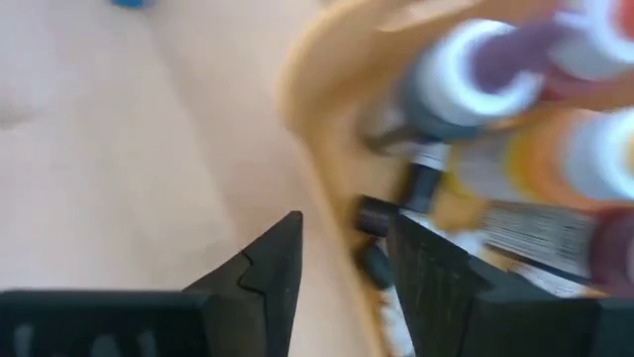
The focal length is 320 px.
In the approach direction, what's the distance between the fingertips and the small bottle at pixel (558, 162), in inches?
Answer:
0.2 inches.
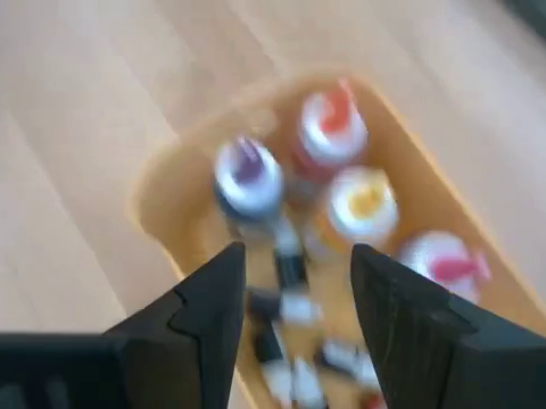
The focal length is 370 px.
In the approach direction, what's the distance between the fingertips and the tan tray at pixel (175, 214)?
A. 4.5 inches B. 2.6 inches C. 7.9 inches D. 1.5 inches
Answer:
A
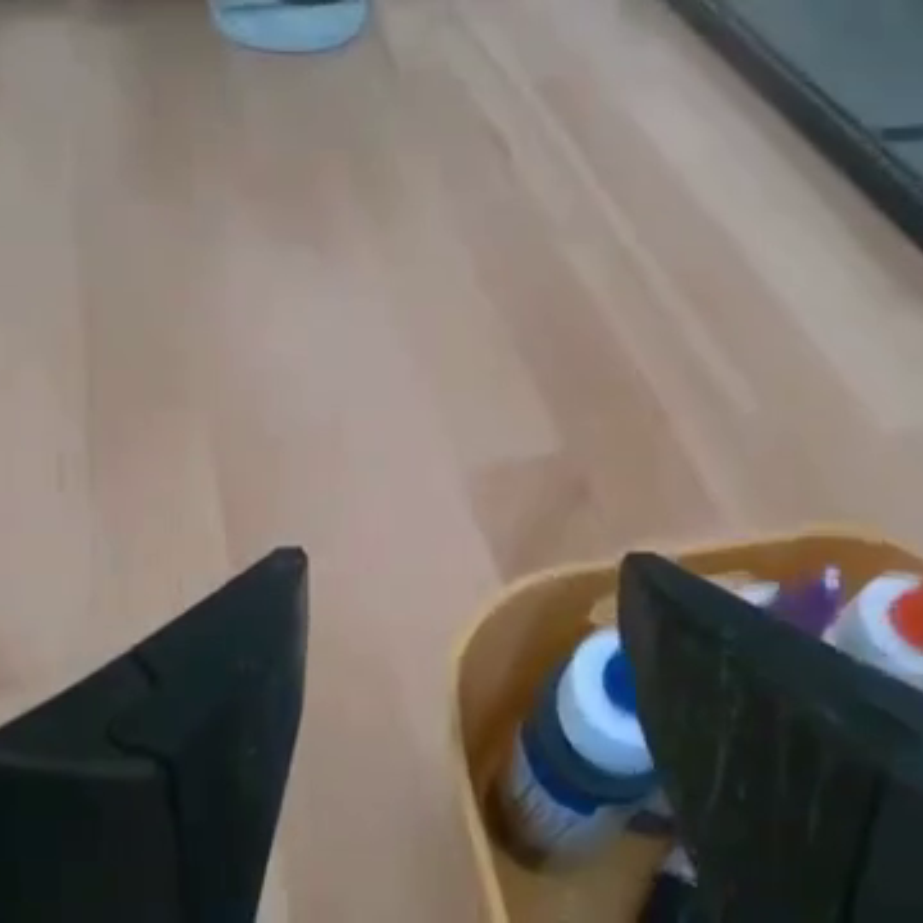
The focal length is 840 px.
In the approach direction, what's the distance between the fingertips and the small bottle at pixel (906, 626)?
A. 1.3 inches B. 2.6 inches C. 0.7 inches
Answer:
B
